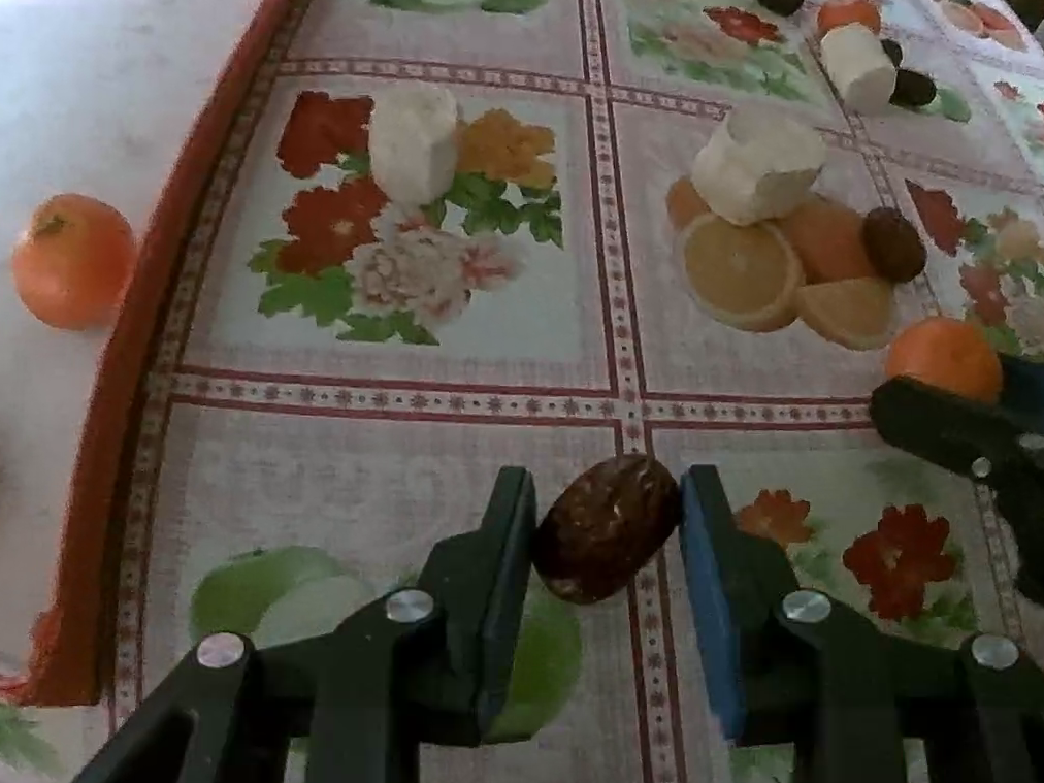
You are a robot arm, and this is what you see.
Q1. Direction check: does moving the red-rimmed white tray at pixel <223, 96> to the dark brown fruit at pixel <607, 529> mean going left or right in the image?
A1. right

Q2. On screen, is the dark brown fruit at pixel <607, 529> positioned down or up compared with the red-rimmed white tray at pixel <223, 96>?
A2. down

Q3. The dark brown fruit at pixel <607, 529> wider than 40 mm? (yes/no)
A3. no

